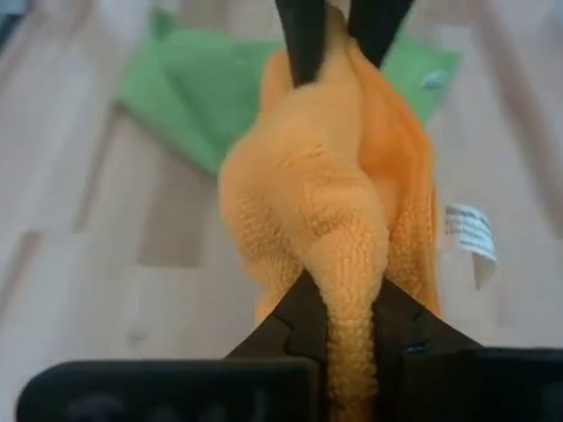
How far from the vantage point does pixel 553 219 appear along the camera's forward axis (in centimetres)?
28.9

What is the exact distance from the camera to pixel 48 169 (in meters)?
0.314

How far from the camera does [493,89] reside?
1.204 feet

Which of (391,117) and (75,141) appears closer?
(391,117)

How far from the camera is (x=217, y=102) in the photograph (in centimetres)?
31.2

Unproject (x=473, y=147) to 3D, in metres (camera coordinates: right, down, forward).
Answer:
(0.168, -0.056, 0.328)

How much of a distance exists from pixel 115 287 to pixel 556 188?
349 mm

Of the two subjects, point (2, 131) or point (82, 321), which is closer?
point (82, 321)

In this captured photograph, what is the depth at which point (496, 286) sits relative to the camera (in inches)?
10.26

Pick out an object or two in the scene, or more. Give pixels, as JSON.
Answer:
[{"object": "care tag", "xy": [470, 232]}]

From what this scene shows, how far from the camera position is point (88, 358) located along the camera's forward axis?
23.6cm

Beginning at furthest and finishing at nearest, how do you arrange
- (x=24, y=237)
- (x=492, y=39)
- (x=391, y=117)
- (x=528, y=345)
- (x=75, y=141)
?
(x=492, y=39), (x=75, y=141), (x=24, y=237), (x=528, y=345), (x=391, y=117)

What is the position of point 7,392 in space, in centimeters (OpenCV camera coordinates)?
(-16.1, 10.6, 22.7)

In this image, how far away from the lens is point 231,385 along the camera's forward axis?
0.036 metres

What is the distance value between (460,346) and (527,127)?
14.02 inches

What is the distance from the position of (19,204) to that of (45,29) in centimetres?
22.6

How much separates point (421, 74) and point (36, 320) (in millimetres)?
381

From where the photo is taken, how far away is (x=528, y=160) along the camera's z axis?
0.321 m
